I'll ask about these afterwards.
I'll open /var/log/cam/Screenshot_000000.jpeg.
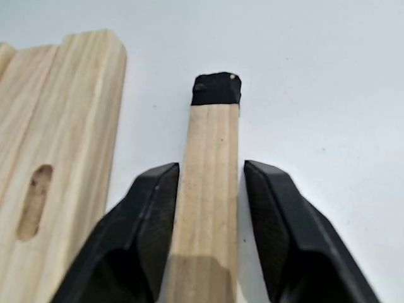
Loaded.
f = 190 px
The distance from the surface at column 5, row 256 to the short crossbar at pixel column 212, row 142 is 10.6 centimeters.
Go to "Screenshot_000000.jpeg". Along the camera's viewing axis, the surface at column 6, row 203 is 9.1 centimeters out.
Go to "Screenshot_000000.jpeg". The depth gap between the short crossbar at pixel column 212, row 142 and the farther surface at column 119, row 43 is 3.9 centimeters.
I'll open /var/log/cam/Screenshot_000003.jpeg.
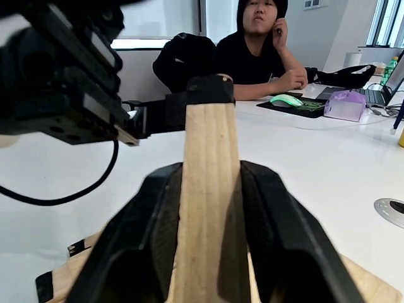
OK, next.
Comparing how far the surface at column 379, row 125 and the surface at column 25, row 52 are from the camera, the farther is the surface at column 379, row 125.
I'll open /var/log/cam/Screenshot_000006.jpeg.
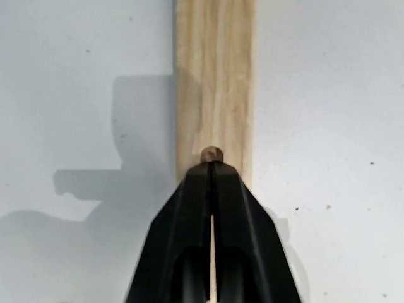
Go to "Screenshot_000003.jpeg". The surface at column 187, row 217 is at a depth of 8.3 centimeters.
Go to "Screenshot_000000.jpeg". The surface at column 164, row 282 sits 7.6 centimeters from the camera.
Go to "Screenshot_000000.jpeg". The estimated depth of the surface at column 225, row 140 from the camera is 9.7 centimeters.
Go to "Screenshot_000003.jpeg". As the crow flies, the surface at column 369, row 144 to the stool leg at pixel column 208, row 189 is 51.4 centimeters.
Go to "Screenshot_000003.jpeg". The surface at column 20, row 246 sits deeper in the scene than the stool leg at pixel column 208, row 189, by 12.2 centimeters.
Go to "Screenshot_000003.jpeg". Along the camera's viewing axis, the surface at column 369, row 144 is 43.7 centimeters out.
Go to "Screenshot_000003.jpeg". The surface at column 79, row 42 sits 9.6 centimeters from the camera.
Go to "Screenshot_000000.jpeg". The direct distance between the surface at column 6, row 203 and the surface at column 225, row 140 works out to 11.1 centimeters.
